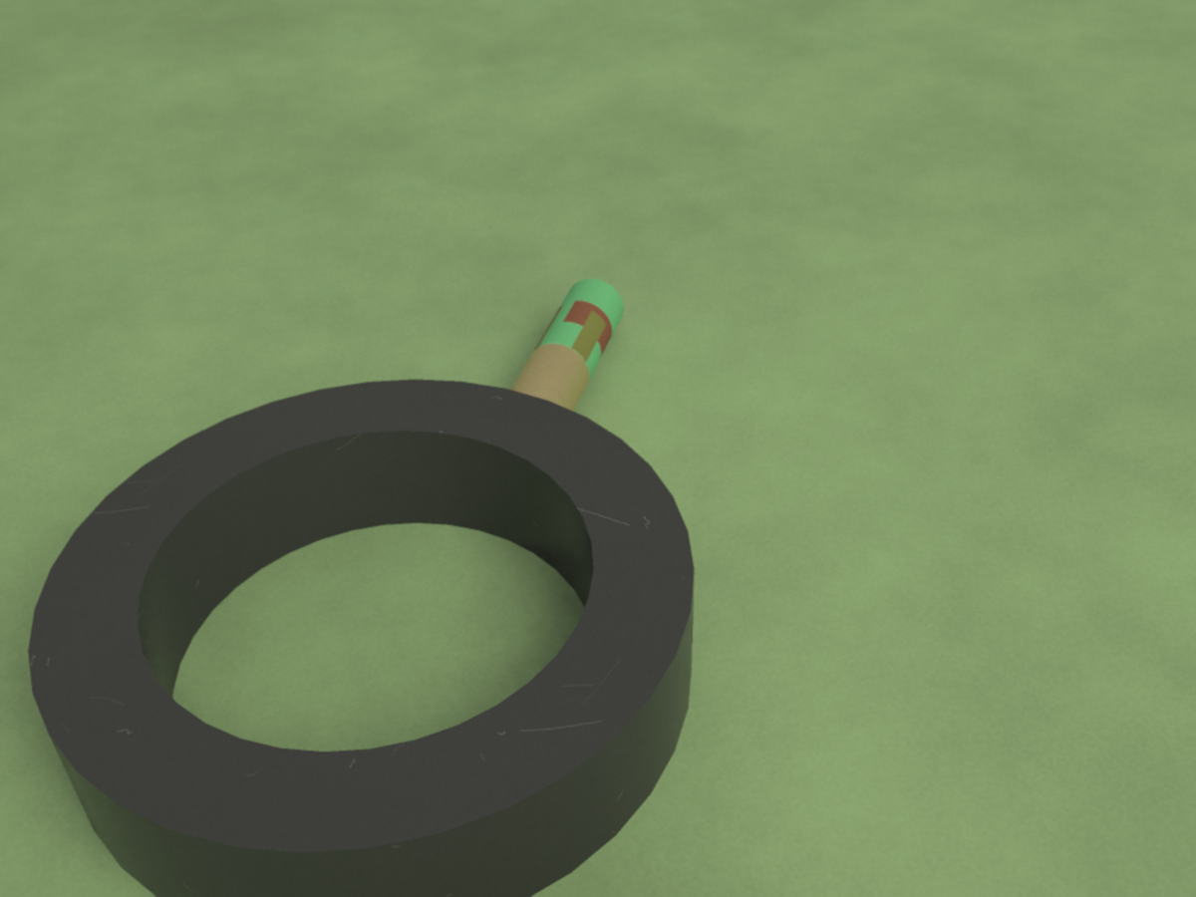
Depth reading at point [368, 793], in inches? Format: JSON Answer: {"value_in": 7.1}
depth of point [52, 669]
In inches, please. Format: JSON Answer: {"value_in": 7.9}
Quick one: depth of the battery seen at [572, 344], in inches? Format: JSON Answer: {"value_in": 11.2}
